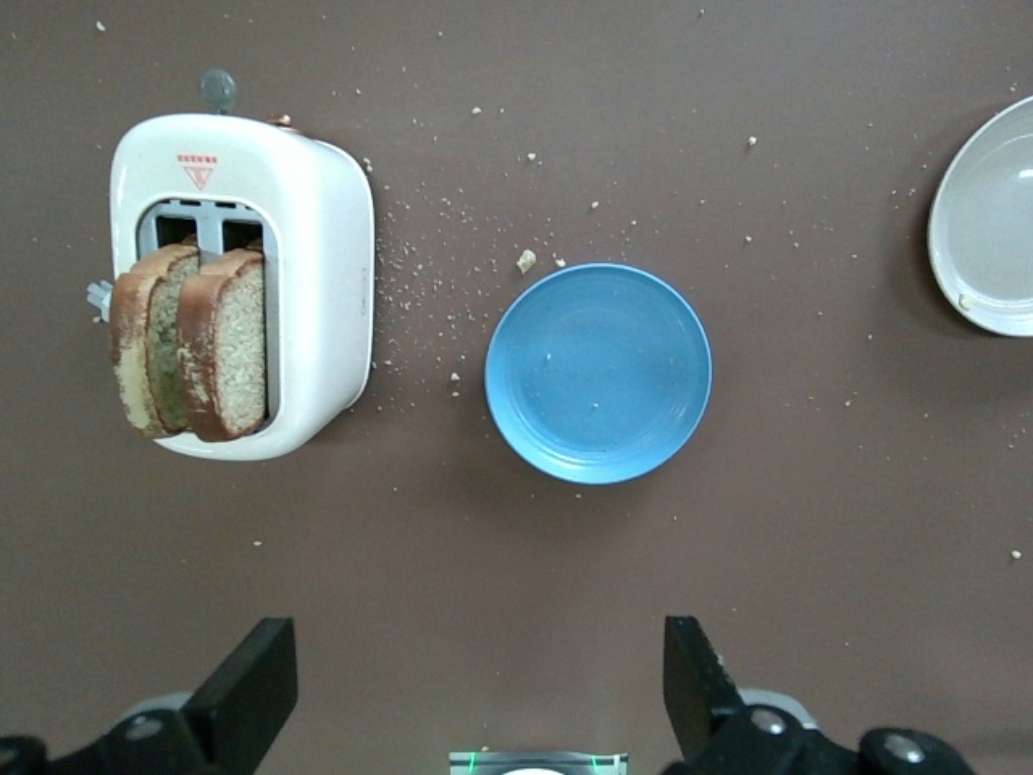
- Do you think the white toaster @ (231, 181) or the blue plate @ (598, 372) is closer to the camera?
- the white toaster
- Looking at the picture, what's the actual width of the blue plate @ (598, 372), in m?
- 0.196 meters
